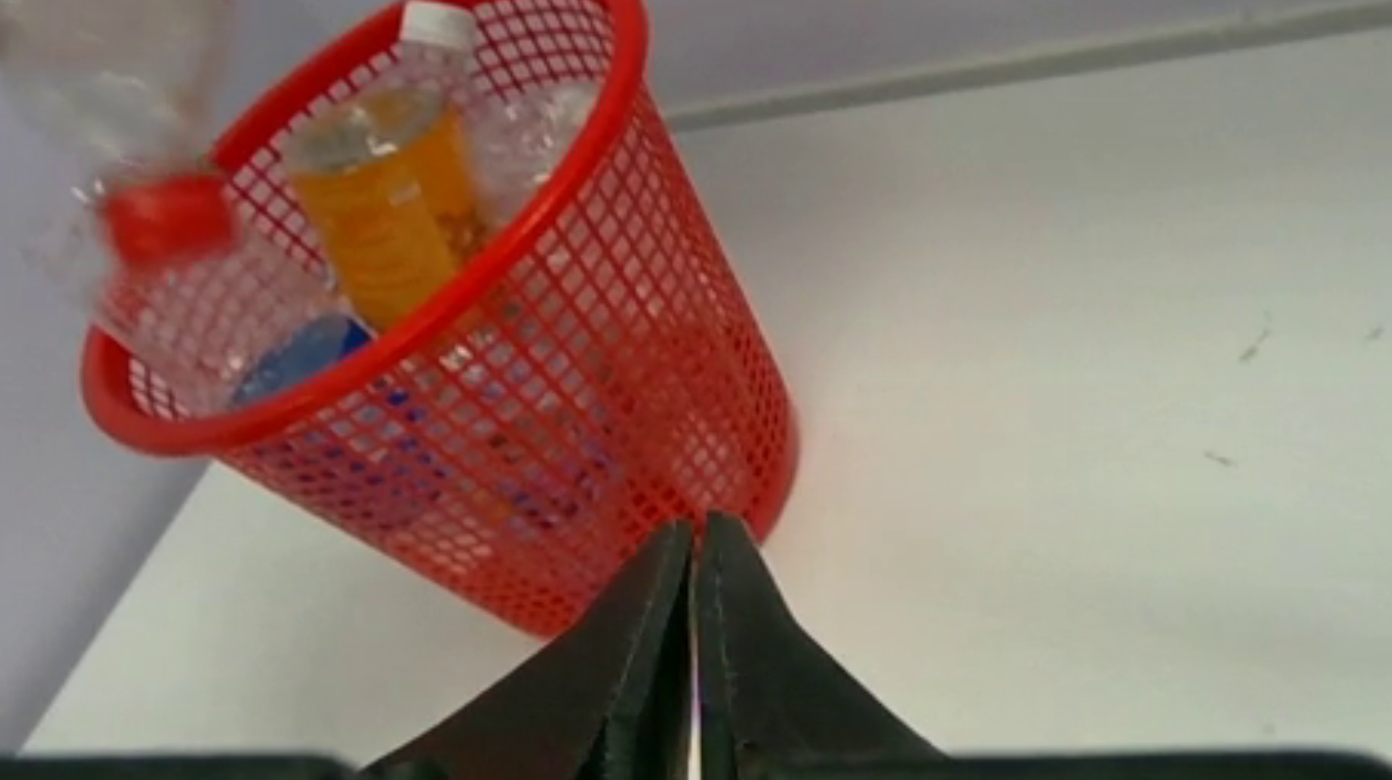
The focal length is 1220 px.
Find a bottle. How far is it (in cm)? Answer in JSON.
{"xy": [376, 167], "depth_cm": 41.9}
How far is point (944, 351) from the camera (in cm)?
55.6
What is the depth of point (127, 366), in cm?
46.0
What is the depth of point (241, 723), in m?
0.622
